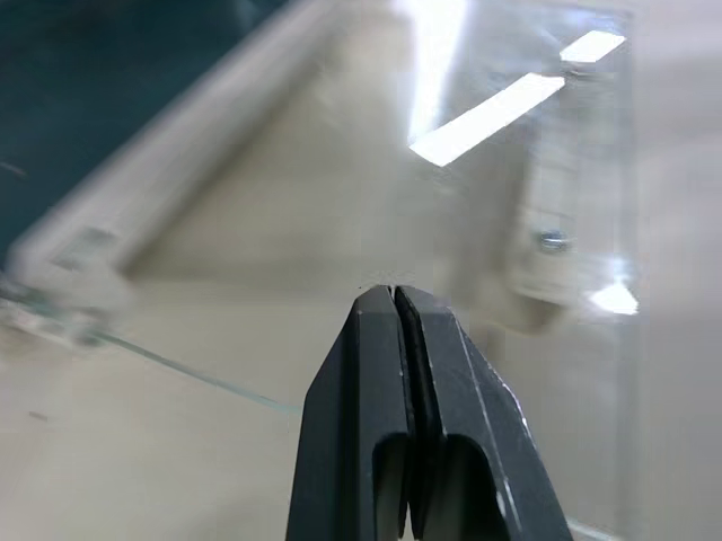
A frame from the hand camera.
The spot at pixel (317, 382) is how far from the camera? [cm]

6.9 cm.

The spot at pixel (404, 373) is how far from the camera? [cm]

6.8 cm.

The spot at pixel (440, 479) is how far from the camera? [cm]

6.0 cm.

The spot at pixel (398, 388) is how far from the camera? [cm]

6.5 cm.

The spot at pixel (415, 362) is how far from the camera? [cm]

6.8 cm.

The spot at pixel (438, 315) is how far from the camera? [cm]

7.6 cm.

